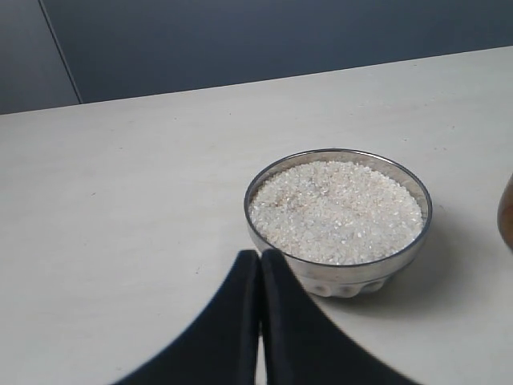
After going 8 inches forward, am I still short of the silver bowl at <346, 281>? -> no
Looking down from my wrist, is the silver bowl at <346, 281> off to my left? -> no
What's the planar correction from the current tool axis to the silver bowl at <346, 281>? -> right 2.2 inches, down 3.2 inches
